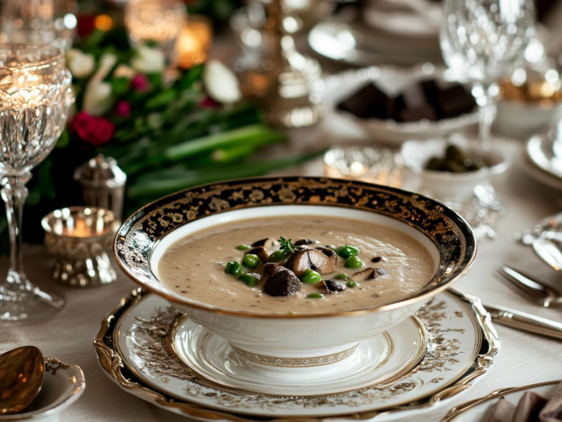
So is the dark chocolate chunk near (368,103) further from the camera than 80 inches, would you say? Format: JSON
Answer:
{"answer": false}
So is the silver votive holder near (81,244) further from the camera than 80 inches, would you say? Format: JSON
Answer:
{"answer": false}
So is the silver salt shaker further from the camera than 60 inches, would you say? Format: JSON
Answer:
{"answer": false}
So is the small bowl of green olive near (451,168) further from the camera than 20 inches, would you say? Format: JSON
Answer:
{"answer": true}
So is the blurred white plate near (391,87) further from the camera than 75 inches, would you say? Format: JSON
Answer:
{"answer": false}
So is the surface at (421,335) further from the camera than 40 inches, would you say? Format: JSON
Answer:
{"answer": false}
